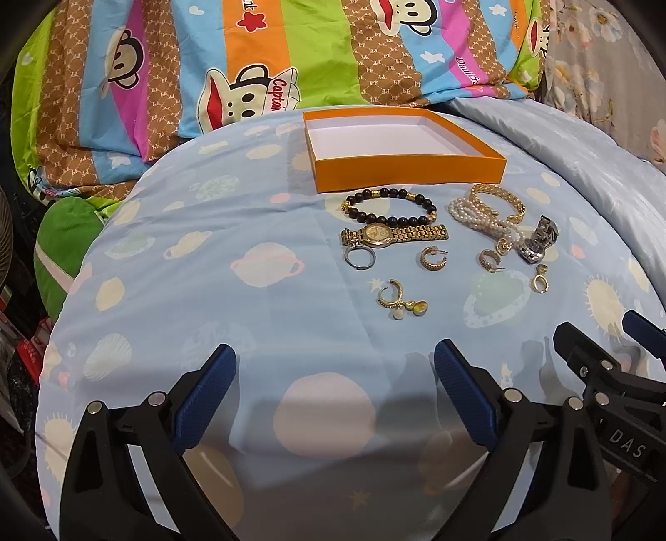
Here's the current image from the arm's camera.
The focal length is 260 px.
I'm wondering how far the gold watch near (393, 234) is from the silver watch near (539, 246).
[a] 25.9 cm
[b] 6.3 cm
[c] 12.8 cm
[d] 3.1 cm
c
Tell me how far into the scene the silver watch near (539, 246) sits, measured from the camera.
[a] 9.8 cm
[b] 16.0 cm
b
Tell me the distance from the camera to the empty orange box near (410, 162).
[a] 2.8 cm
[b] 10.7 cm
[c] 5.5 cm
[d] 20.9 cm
d
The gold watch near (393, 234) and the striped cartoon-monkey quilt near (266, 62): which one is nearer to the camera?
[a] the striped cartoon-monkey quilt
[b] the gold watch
b
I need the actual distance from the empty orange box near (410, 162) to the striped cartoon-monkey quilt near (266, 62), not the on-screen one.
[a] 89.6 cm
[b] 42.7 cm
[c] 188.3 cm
b
